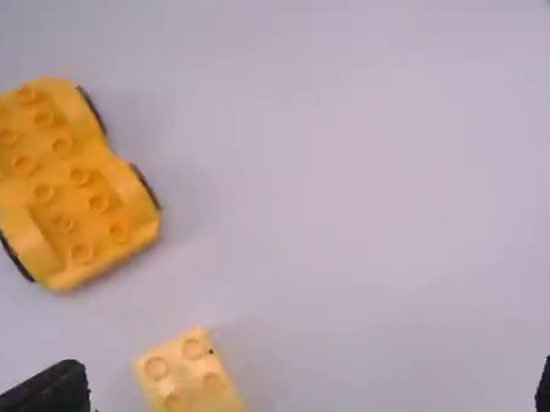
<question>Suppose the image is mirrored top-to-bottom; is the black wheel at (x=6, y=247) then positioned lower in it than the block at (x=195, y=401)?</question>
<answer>yes</answer>
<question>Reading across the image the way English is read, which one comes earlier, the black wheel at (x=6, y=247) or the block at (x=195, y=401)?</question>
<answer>the black wheel</answer>
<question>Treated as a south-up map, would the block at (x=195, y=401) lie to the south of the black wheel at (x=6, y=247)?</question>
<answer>no</answer>
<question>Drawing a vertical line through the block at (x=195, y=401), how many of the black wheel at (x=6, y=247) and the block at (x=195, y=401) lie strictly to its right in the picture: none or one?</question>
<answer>none</answer>
